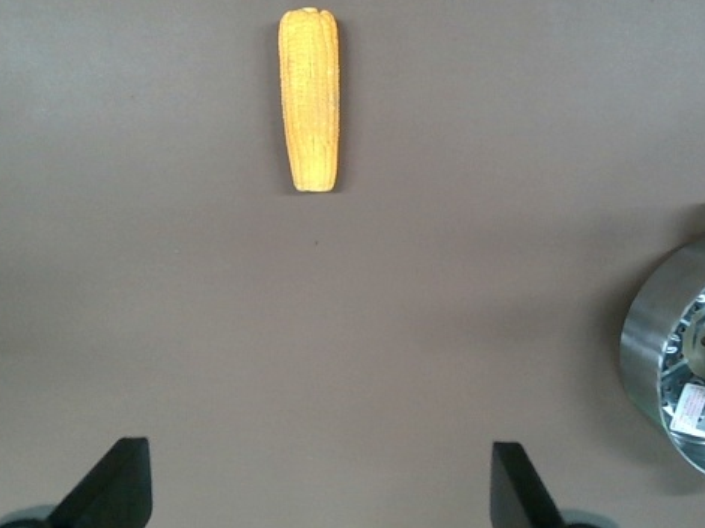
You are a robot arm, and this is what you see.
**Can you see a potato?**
no

